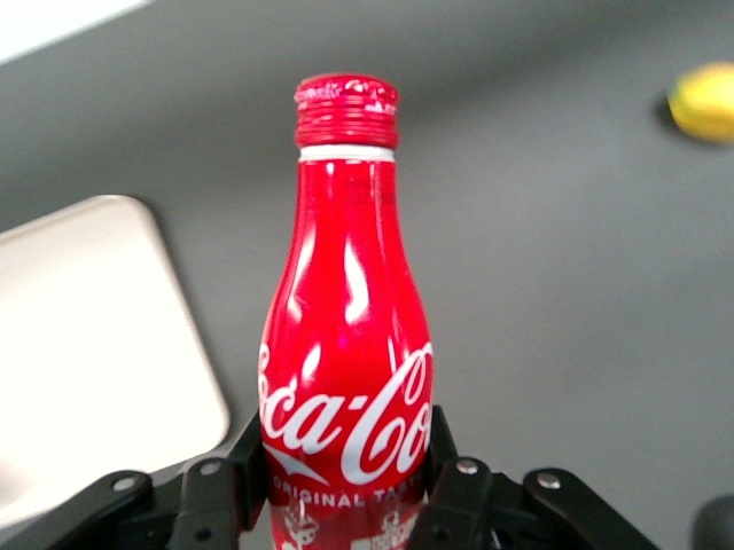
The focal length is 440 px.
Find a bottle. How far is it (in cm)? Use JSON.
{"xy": [345, 366], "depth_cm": 9.3}
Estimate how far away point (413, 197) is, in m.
0.422
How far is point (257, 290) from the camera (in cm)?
42.7
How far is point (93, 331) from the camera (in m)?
0.430
